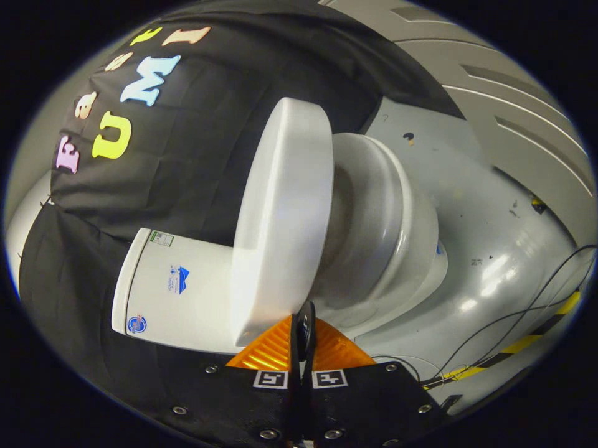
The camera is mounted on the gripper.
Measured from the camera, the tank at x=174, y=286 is 37.7 centimetres away.
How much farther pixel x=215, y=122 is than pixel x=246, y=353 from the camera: 67.2 centimetres.
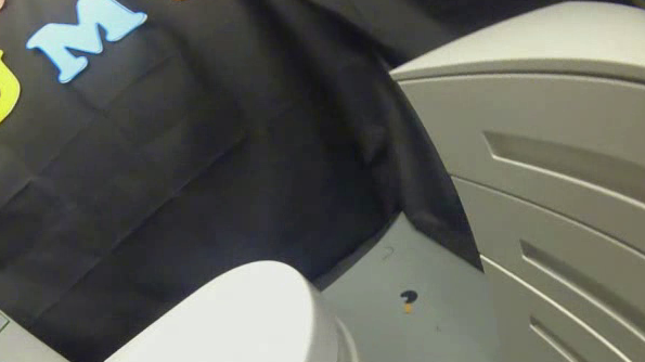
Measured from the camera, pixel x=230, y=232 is 97.4 centimetres away.
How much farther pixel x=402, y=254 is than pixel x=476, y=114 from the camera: 68.4 centimetres.
